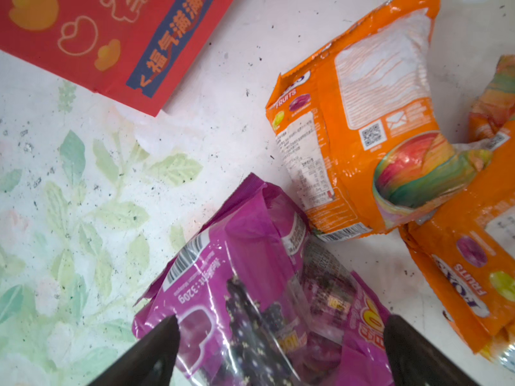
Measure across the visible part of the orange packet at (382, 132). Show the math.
True span ≈ 13.0 cm
Opposite edges: (342, 34), (417, 218)
Span in the image = √((417 − 342)² + (218 − 34)²) = 199 px
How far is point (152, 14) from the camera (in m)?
0.147
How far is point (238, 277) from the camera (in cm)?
11.4
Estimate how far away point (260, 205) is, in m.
0.118
